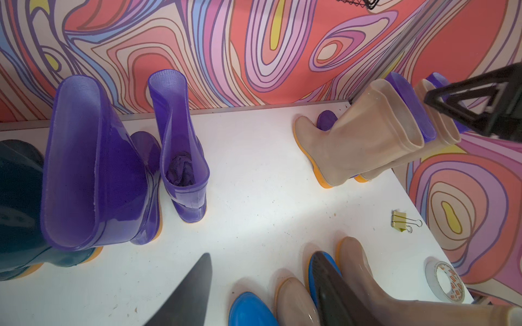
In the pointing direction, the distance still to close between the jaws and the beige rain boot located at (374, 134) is 29.3 cm.
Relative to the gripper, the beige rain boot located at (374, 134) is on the right.
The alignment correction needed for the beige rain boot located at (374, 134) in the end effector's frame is 22.9 cm to the right and 3.6 cm down.
